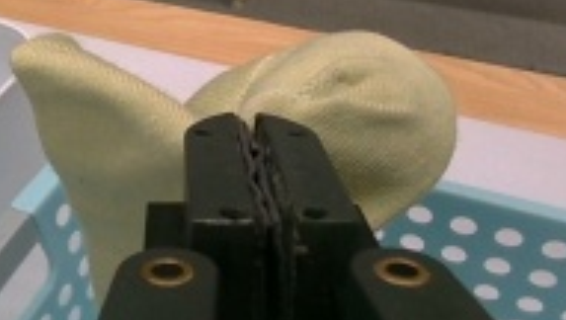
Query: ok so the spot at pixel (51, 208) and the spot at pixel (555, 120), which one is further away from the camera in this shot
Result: The spot at pixel (555, 120)
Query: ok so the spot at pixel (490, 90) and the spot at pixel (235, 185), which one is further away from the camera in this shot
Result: The spot at pixel (490, 90)
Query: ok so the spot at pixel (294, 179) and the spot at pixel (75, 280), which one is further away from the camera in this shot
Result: The spot at pixel (75, 280)
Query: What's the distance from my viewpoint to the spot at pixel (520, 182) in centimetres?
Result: 35.7 centimeters
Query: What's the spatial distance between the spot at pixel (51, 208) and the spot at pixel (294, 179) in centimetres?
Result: 16.6 centimeters
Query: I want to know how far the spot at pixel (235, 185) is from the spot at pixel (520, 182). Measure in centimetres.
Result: 29.9 centimeters
